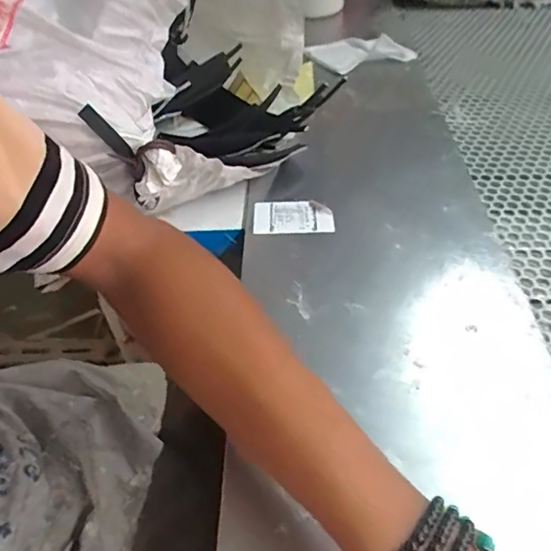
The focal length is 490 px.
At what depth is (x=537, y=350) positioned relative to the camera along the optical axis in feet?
1.259

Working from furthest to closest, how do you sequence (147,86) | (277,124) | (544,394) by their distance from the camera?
(277,124) > (147,86) > (544,394)

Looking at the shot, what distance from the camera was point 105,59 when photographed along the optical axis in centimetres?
43.8

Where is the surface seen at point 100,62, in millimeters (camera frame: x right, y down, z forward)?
(-153, -186, 433)

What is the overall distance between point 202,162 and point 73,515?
12.60 inches

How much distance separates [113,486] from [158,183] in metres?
0.267

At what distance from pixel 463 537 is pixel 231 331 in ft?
0.486

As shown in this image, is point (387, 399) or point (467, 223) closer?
point (387, 399)

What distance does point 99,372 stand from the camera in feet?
1.619

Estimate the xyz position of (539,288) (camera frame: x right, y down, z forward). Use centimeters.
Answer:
(24.6, 1.2, 46.2)

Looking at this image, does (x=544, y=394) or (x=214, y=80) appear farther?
(x=214, y=80)

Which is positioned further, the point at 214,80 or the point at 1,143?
the point at 214,80

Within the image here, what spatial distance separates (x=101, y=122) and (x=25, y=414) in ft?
0.840

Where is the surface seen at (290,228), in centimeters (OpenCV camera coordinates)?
(1.5, -4.7, 49.4)

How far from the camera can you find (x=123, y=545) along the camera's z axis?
15.95 inches

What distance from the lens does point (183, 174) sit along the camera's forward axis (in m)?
0.484

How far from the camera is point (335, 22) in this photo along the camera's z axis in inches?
36.21

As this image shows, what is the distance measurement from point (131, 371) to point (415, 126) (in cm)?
46.8

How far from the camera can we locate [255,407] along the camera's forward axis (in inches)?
10.02

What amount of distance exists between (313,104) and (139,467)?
388 mm

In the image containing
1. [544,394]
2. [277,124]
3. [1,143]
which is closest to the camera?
[1,143]

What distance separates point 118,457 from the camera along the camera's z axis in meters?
0.448

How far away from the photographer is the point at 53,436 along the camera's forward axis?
41.6 centimetres
